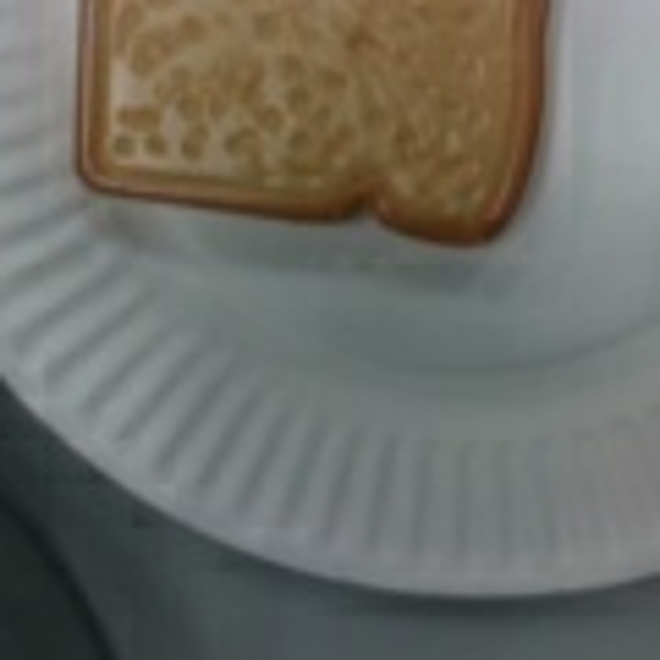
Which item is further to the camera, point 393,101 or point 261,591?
point 261,591

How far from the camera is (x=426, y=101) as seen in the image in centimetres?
15.0

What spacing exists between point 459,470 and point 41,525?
98 mm

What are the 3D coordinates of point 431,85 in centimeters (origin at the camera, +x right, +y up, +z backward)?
(1.3, 4.8, -14.9)

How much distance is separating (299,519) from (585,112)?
0.324ft

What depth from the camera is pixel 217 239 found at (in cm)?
17.5

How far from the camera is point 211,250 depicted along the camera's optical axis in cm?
17.6

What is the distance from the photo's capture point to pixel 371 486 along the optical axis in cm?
17.4

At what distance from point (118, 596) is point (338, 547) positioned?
0.201 ft

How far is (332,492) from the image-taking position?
0.173 m

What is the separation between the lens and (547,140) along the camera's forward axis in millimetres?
164

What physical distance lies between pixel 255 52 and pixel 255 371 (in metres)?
0.064

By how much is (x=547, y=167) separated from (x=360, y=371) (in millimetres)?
56

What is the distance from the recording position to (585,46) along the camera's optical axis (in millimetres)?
162

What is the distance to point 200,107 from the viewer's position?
0.507ft

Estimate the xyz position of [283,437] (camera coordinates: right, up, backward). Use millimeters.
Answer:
(-16, -17, -175)

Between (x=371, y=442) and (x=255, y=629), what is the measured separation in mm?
57

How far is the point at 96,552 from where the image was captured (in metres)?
0.195

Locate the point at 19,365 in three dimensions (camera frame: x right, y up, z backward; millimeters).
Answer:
(-66, -2, -164)
